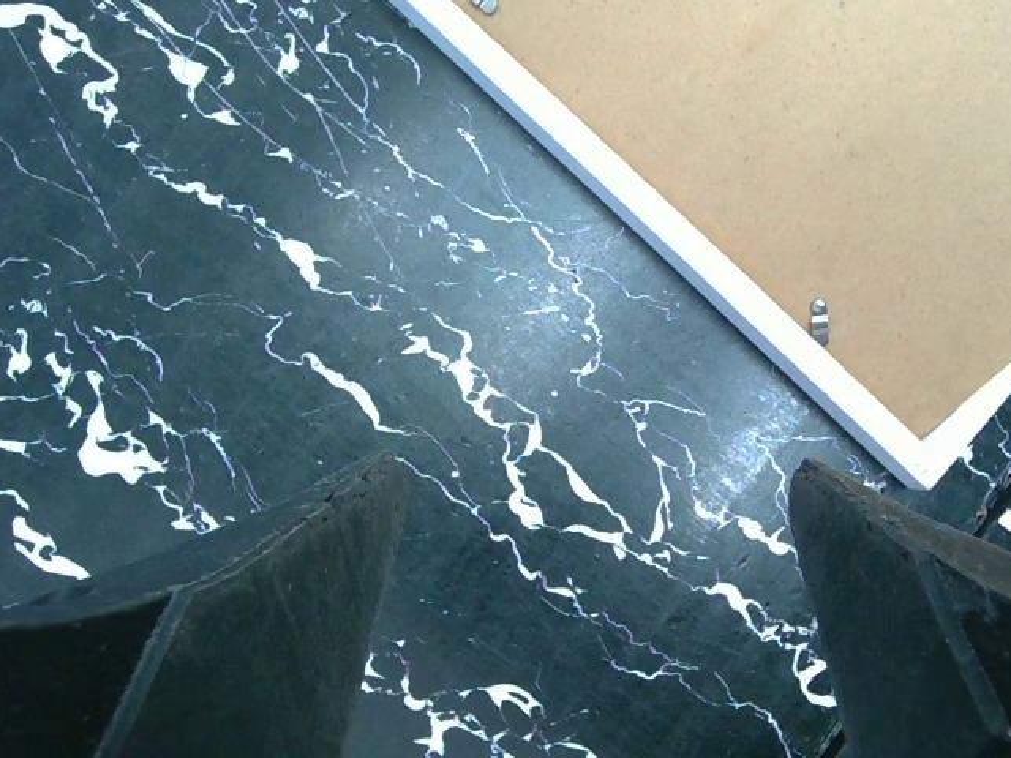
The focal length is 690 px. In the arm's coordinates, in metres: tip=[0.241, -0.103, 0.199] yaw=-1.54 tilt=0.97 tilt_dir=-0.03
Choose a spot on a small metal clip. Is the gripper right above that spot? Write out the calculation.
Small metal clip: at (820, 324)
Spot straight below the gripper: (564, 454)
Offset right in the image ≈ 0.124 m
Offset up in the image ≈ 0.064 m
Image right, in the arm's axes = (cos(yaw), sin(yaw)) = (cos(-1.54), sin(-1.54)) = (0.031, -1.000)
Image up, in the arm's axes = (-sin(yaw), cos(yaw)) = (1.000, 0.031)
Move = offset right · image right + offset up · image up = 0.124 · (0.031, -1.000) + 0.064 · (1.000, 0.031) = (0.068, -0.122) m
New position = tip + move = (0.241, -0.103) + (0.068, -0.122) = (0.309, -0.225) m
Length of the move = √(0.068² + (-0.122)²) = 0.140 m
Lined up (within 0.02 m)? 0.140 ≥ 0.02, so no
